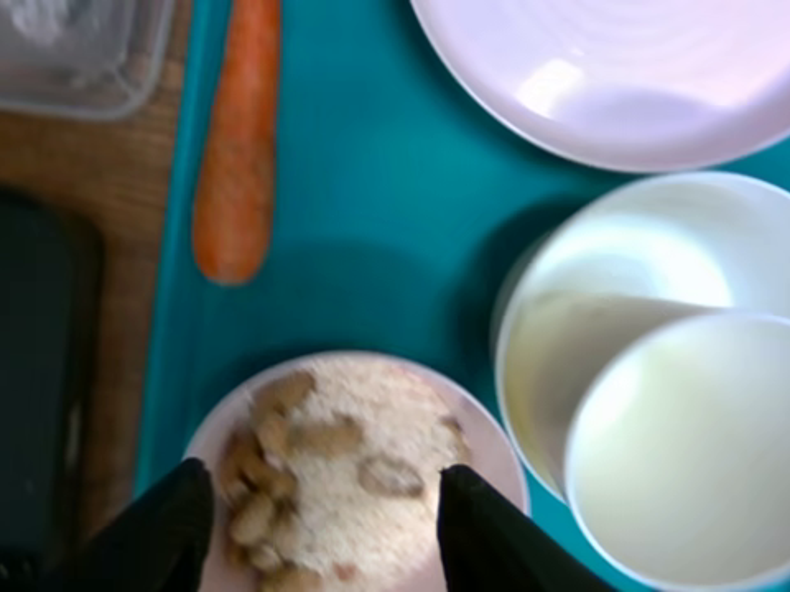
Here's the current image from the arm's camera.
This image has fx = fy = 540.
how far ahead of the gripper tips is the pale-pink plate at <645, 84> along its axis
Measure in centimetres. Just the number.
14.0
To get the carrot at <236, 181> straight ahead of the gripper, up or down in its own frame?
up
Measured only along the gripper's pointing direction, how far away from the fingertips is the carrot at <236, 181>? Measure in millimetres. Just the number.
110
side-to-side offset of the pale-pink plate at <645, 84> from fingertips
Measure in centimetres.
11.8 to the right
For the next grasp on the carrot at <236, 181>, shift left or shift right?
left
